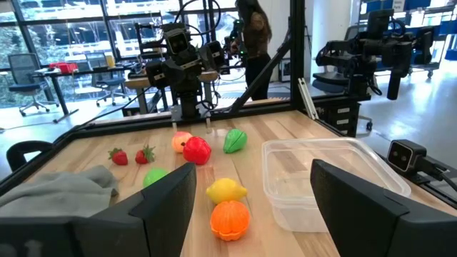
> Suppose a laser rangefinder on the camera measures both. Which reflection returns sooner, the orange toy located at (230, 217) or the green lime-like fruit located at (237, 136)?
the orange toy
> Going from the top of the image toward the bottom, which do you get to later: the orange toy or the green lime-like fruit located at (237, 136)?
the orange toy
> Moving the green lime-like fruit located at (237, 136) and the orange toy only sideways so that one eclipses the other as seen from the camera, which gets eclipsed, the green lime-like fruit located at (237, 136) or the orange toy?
the green lime-like fruit
